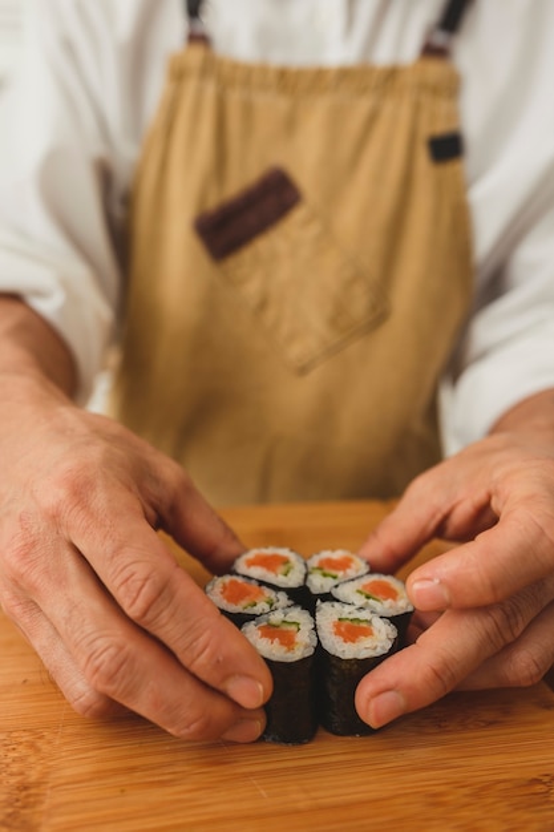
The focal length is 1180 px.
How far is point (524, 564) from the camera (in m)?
0.751
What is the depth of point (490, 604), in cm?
76.2
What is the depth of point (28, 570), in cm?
76.1
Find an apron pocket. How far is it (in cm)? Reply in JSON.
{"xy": [291, 270], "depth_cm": 107.1}
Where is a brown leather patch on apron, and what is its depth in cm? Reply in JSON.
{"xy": [247, 213], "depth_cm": 106.9}
